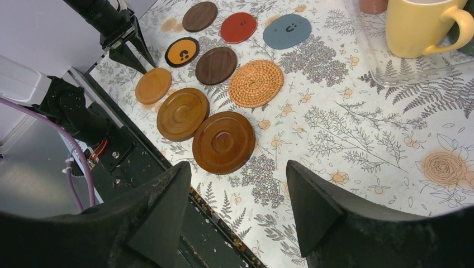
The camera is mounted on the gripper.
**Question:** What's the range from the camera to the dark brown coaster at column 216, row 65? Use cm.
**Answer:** around 47.6 cm

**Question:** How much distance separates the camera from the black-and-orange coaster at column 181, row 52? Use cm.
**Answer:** around 53.3 cm

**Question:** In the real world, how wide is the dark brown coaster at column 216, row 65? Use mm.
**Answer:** around 88 mm

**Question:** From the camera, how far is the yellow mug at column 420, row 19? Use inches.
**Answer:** around 11.0 in

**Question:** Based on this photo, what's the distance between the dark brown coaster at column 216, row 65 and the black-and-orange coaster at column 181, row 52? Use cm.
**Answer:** around 11.0 cm

